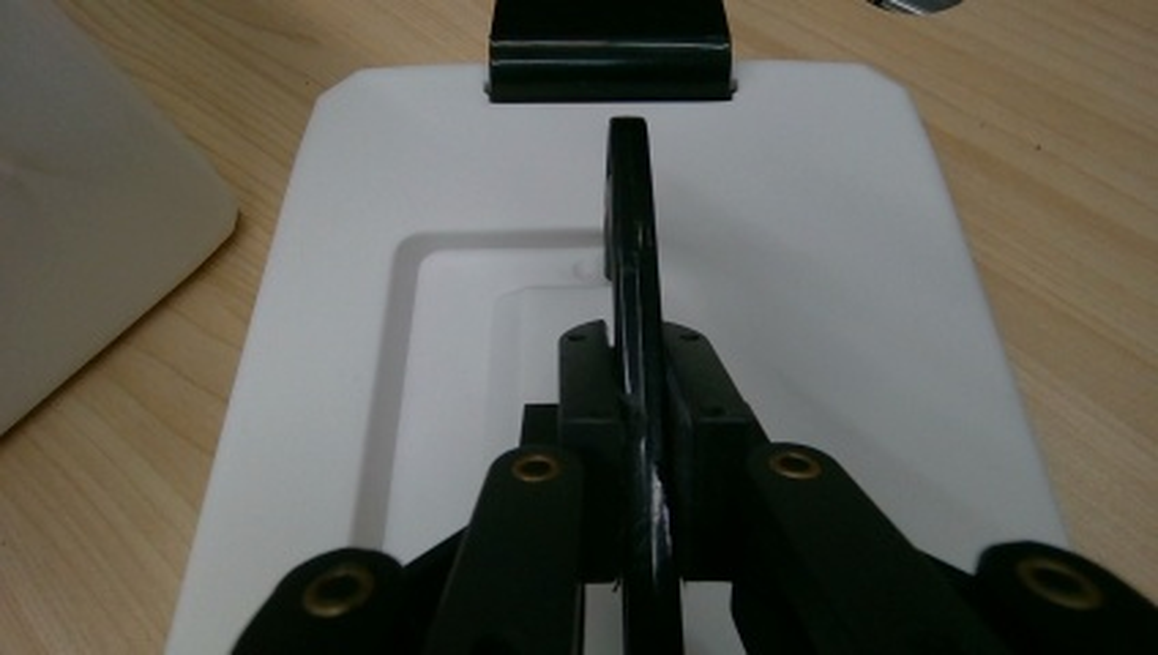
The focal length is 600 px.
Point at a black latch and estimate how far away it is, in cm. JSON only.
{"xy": [610, 53], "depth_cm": 18.4}
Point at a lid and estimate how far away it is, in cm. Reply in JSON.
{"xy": [845, 274], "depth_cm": 17.4}
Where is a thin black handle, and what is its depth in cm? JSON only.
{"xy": [629, 216], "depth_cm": 9.6}
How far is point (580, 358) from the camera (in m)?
0.092
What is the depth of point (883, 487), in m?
0.148
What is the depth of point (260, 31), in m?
0.242
